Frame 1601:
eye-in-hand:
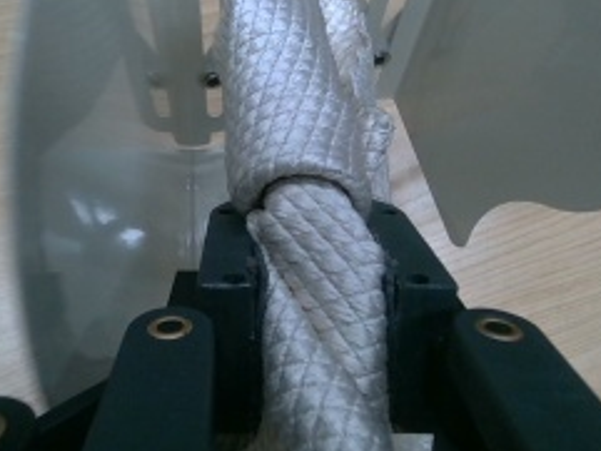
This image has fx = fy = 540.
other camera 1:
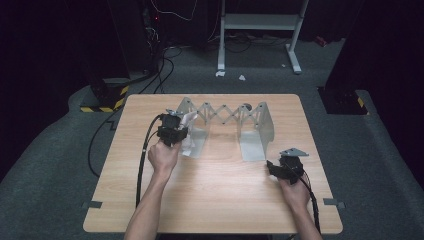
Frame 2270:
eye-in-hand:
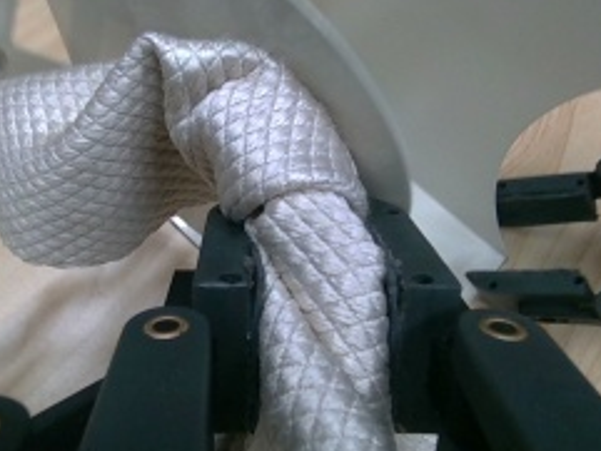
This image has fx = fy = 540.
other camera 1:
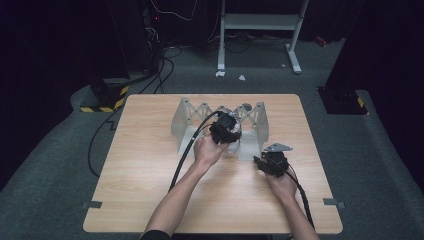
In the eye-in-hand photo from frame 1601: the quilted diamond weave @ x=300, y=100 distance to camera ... 9.9 cm
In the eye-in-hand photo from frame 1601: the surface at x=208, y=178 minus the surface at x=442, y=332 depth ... 15.5 cm
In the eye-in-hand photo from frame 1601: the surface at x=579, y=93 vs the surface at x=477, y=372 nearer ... the surface at x=477, y=372
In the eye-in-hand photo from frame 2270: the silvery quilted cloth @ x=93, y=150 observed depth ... 10.3 cm
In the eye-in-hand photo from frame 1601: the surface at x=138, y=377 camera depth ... 6.2 cm
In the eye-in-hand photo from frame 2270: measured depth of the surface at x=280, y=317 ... 8.2 cm
